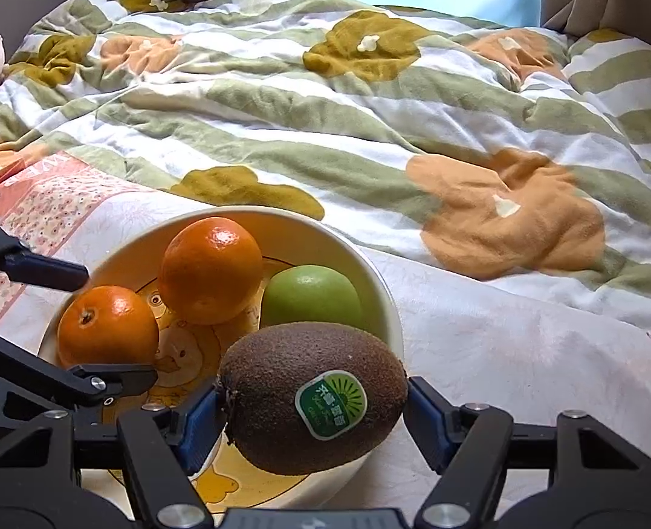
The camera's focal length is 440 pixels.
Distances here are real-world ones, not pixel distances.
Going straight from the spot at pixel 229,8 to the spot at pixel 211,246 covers 120.3 centimeters.
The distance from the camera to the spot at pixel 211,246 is 22.8 centimeters.
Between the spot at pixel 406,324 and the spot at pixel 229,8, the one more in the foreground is the spot at pixel 406,324.
